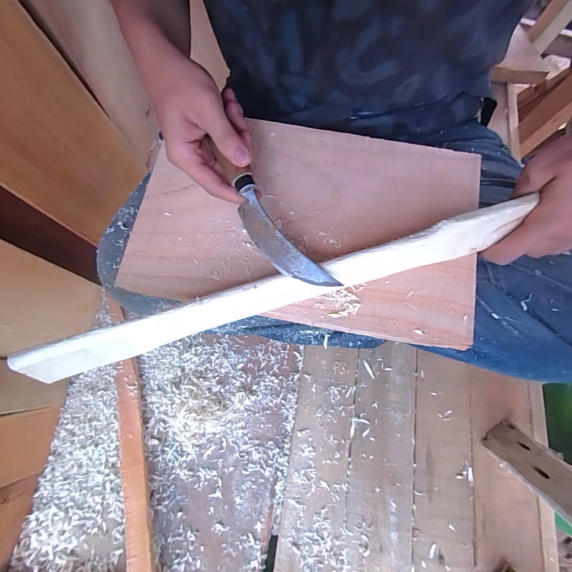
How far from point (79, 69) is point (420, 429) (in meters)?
0.675

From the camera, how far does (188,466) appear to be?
41.5cm

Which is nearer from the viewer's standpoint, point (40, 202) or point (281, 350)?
point (40, 202)

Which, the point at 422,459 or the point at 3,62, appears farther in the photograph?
the point at 422,459

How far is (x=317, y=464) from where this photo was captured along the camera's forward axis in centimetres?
42.0

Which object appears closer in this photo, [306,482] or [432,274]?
[432,274]

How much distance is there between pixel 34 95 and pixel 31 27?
0.063 m

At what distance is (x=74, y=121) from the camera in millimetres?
373

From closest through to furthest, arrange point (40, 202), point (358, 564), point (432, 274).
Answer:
1. point (432, 274)
2. point (40, 202)
3. point (358, 564)

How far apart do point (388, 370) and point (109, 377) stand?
425mm

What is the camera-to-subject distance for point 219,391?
0.444m

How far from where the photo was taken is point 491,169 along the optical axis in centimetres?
32.9

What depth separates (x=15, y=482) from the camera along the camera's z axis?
1.175ft

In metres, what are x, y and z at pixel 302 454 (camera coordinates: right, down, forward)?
(0.024, 0.241, 0.420)

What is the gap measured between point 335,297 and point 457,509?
382mm

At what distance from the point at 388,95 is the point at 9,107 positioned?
0.382 metres

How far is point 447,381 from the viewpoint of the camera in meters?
0.458

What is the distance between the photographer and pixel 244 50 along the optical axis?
292 mm

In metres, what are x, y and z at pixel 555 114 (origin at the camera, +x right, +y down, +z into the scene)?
(0.488, -0.310, 0.533)

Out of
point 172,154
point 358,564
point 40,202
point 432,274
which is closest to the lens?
point 172,154

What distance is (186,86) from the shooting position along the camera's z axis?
22.9 centimetres

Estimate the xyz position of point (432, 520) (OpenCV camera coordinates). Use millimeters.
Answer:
(200, 321, 403)

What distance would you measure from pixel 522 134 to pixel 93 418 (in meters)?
0.915
